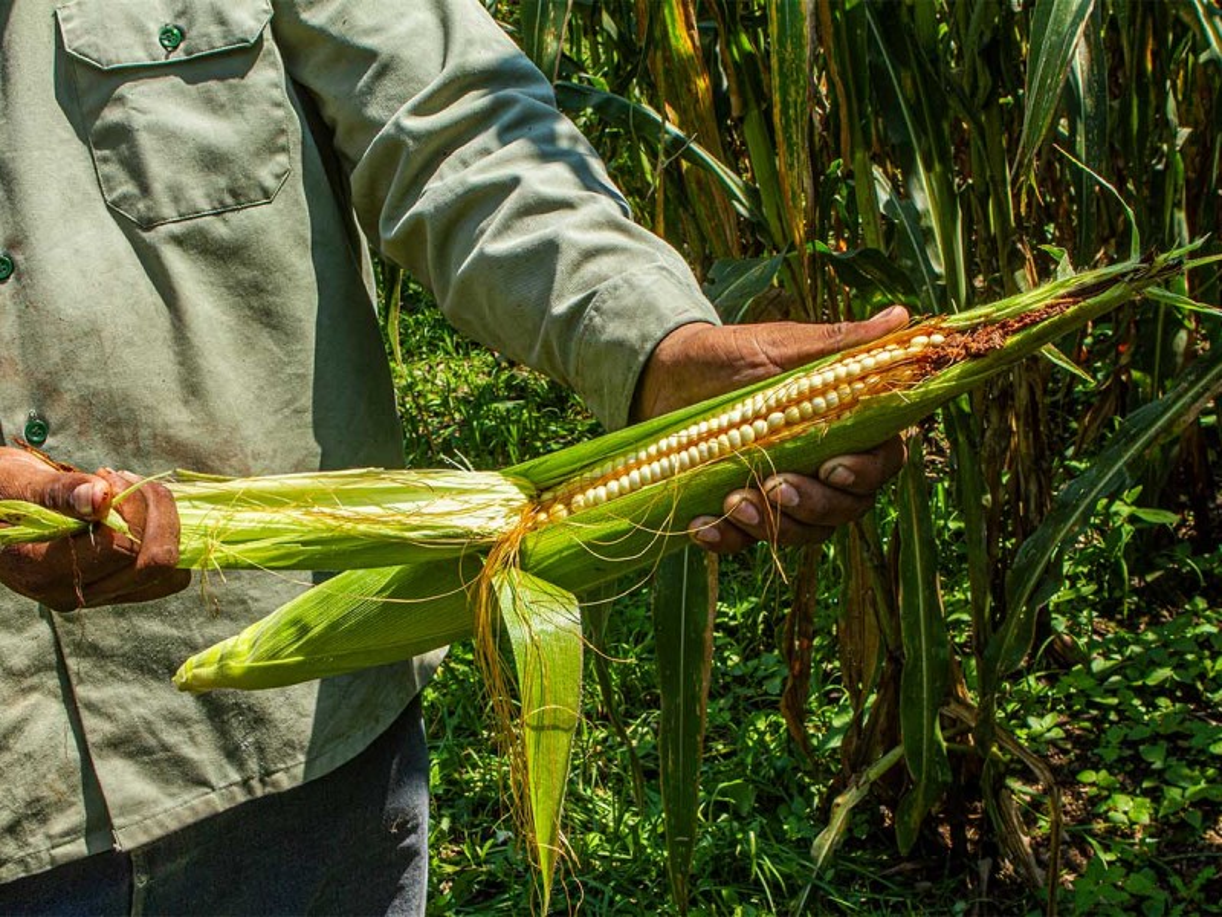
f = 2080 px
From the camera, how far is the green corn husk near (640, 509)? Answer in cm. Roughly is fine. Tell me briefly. 76 cm or so.
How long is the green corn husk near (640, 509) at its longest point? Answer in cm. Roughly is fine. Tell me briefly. 40 cm, roughly.
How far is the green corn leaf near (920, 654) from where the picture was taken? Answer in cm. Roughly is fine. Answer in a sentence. The green corn leaf near (920, 654) sits about 102 cm away.
